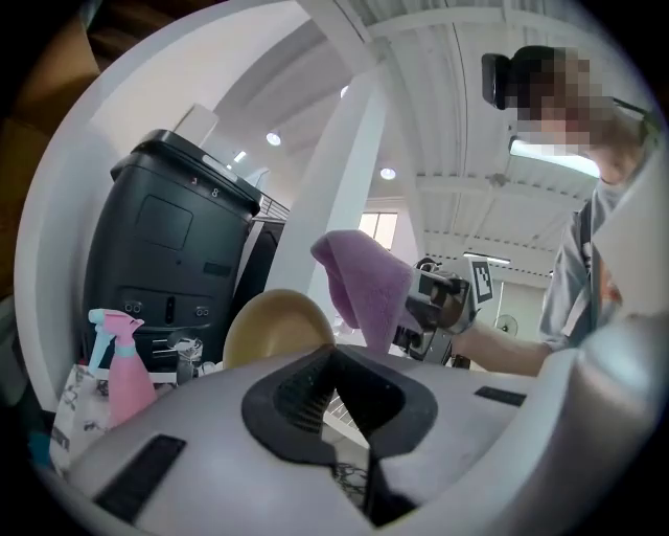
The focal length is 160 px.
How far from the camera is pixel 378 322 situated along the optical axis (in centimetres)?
10.9

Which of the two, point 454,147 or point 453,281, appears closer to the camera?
point 453,281

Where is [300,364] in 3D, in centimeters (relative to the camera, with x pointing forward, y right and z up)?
(7.8, -1.8, -5.2)

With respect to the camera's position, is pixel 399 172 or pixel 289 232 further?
pixel 399 172

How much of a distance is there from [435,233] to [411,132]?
8.250 feet

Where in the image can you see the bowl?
[273,327]

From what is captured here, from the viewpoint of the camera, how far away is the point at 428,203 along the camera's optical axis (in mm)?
2428

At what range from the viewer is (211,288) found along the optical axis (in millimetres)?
480

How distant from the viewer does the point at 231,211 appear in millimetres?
497

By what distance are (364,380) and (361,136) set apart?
814 millimetres

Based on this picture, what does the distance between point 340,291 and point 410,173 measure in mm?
2167

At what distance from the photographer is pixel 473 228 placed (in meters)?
2.505

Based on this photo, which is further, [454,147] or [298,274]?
[454,147]

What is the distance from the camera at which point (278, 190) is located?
17.092 feet

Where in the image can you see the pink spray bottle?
[122,370]

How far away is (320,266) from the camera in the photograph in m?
0.507

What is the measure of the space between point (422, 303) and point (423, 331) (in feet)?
0.125

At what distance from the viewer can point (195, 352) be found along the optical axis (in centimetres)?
18.3

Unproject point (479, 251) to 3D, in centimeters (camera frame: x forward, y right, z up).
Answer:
(300.6, 351.7, 41.2)
